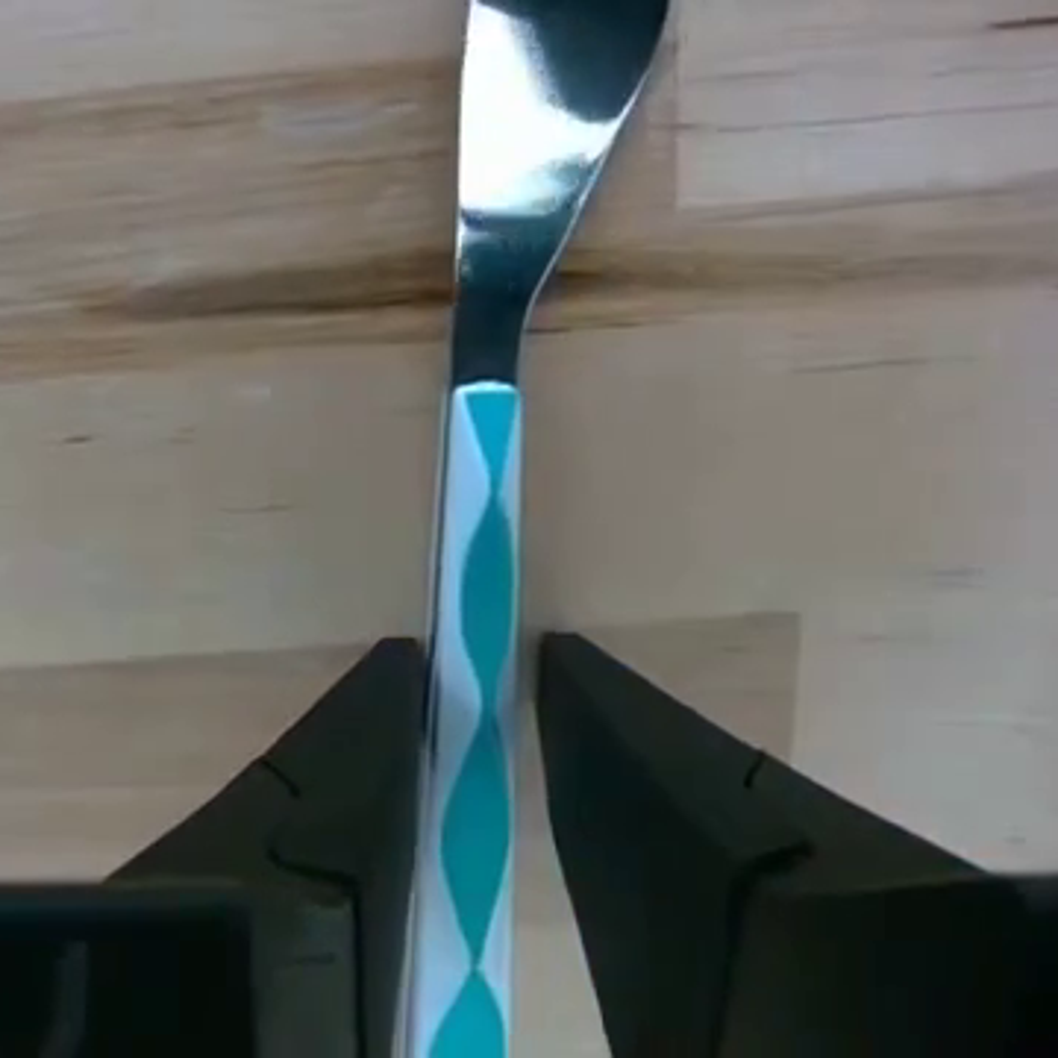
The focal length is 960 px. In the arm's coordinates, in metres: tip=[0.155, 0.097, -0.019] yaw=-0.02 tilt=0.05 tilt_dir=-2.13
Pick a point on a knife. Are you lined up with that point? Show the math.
Knife: pixel (562, 54)
Going straight down, the gripper lands at: (499, 693)
Offset right in the image: about 0.004 m
Offset up in the image: about 0.066 m
Image right, in the arm's axes = (cos(yaw), sin(yaw)) = (cos(-0.02), sin(-0.02)) = (1.000, -0.020)
Image up, in the arm's axes = (-sin(yaw), cos(yaw)) = (0.020, 1.000)
Move = offset right * image right + offset up * image up = 0.004 * (1.000, -0.020) + 0.066 * (0.020, 1.000) = (0.005, 0.066) m
New position = tip + move = (0.155, 0.097) + (0.005, 0.066) = (0.160, 0.163) m
Length of the move = sqrt(0.005^2 + 0.066^2) = 0.066 m
Lined up (within 0.02 m)? 0.066 >= 0.02, so no
